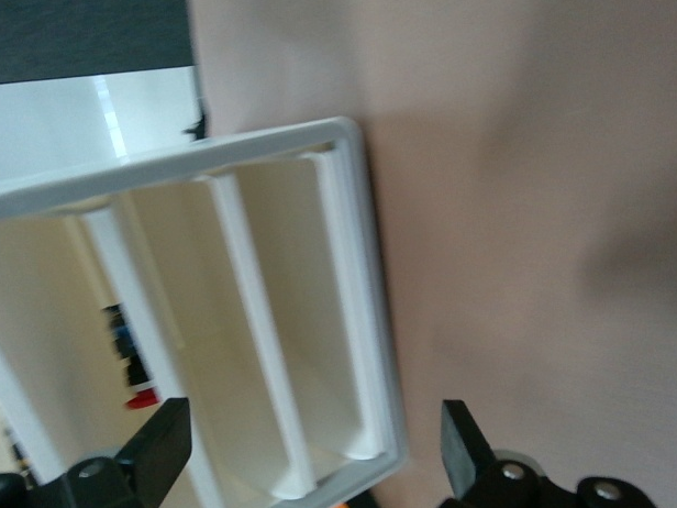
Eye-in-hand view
Input: Looking at this photo, what's the depth of the drawer fronts at (264, 323)? In millimetres, please.
Output: 269 millimeters.
Input: Camera distance of the surface at (279, 58)? In millimetres, please.
Output: 364 millimeters.
Input: Estimate, in the real 3D scene, the distance from the drawer fronts at (264, 323) to the surface at (118, 293). In millimetres, please.
Output: 85 millimeters.
Input: Need depth of the surface at (118, 293) from the camera. In millimetres, please.
Output: 232 millimeters.
Input: Please determine whether the surface at (389, 289) is closer to the camera than the surface at (270, 10). (yes/no)
Output: Yes.
Input: what depth is the surface at (406, 363) at
In millimetres, please.
Output: 312 millimeters.
